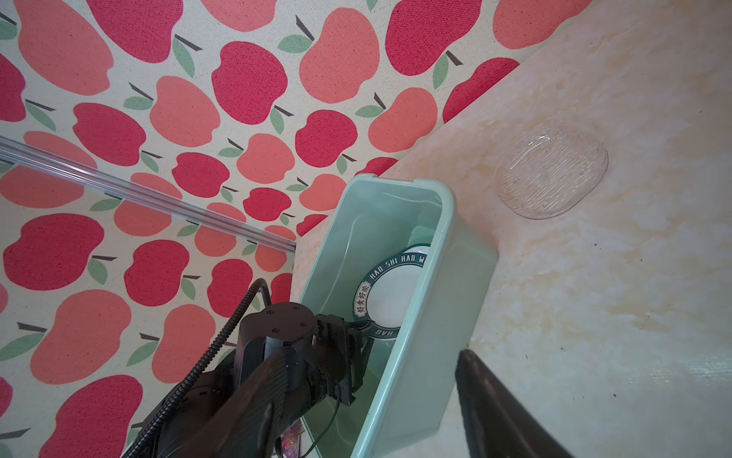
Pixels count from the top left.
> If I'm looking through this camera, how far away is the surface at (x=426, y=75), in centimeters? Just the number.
55.6
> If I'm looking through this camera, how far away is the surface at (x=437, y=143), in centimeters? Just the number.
62.8
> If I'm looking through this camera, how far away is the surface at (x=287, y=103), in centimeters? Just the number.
59.9
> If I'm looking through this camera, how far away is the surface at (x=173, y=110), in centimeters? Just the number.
60.0
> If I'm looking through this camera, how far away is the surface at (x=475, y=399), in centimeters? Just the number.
7.2
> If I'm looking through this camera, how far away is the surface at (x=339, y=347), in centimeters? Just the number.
33.2
